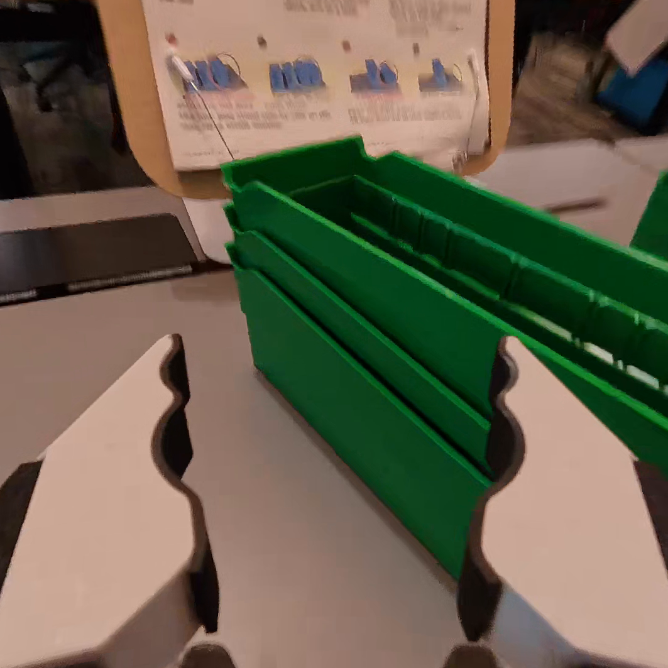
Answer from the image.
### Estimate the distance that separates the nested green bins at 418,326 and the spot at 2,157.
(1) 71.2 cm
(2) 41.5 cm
(1)

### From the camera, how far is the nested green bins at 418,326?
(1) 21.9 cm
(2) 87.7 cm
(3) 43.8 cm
(1)

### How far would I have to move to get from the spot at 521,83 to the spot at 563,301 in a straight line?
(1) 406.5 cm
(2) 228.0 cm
(1)

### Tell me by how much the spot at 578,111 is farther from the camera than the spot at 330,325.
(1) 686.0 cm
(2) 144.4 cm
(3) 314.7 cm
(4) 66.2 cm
(3)

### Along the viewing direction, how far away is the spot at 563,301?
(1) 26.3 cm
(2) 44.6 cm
(1)

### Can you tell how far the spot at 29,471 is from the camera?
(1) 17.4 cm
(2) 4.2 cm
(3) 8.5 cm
(3)

